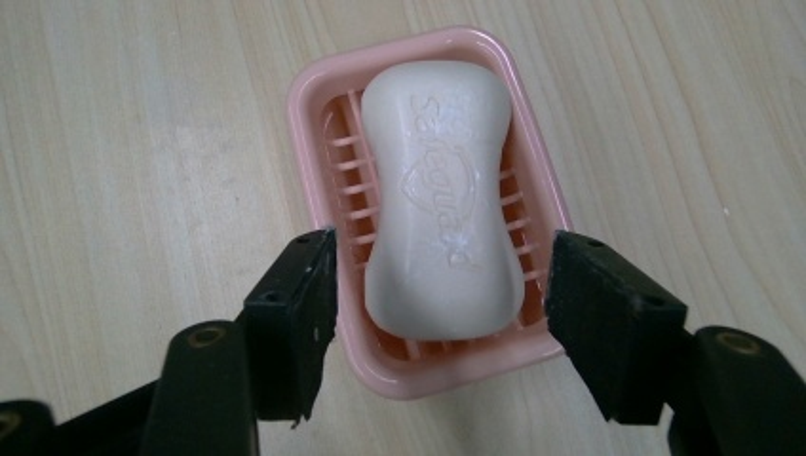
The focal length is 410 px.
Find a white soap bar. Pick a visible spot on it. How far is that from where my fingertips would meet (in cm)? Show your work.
Where the fingertips would meet: at (435, 251), depth ≈ 11.2 cm
White soap bar: at (441, 200), depth ≈ 12.4 cm
Ahead = object depth − fingertip depth = 12.4 − 11.2 = 1.2 cm
Right of the fingertips ≈ 0.3 cm
Down from the fingertips ≈ -1.5 cm
Total distance = √(ahead² + right² + down²) = √(1.2² + 0.3² + (-1.5)²) = 1.9 cm
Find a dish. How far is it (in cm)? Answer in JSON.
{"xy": [305, 114], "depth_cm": 14.3}
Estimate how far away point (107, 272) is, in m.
0.166
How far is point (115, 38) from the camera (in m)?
0.181
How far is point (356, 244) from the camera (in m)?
0.152
